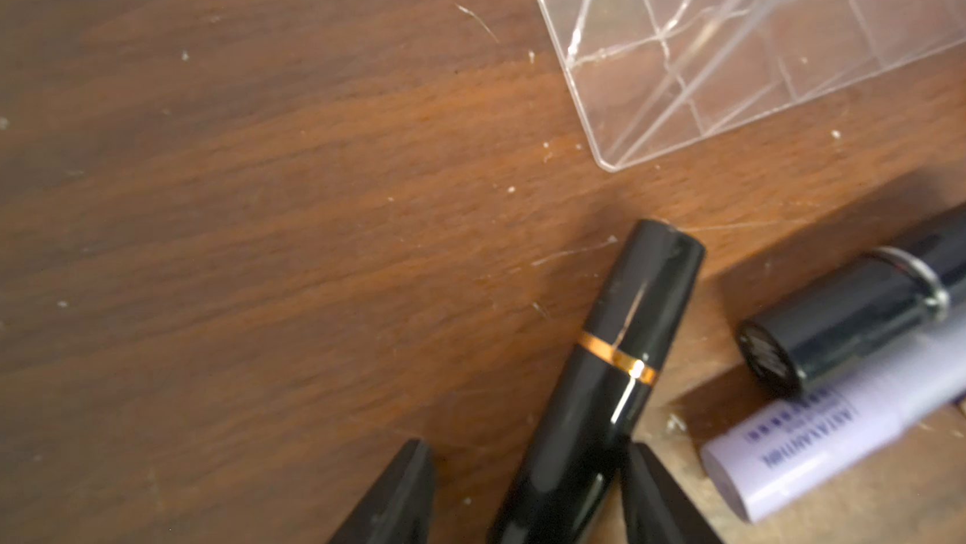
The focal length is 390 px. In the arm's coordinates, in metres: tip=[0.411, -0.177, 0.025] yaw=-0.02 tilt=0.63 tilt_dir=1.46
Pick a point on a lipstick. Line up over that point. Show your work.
Lipstick: pixel (573, 457)
Where the gripper would land: (522, 449)
Gap right in the image ≈ 0.011 m
Gap up in the image ≈ 0.001 m
Image right, in the arm's axes = (cos(yaw), sin(yaw)) = (cos(-0.02), sin(-0.02)) = (1.000, -0.020)
Image up, in the arm's axes = (-sin(yaw), cos(yaw)) = (0.020, 1.000)
Move = gap right * image right + gap up * image up = 0.011 * (1.000, -0.020) + 0.001 * (0.020, 1.000) = (0.011, 0.001) m
New position = tip + move = (0.411, -0.177) + (0.011, 0.001) = (0.422, -0.176) m
Length of the move = sqrt(0.011^2 + 0.001^2) = 0.011 m
Lined up to begin with (within 0.02 m)? 0.011 < 0.02, so yes
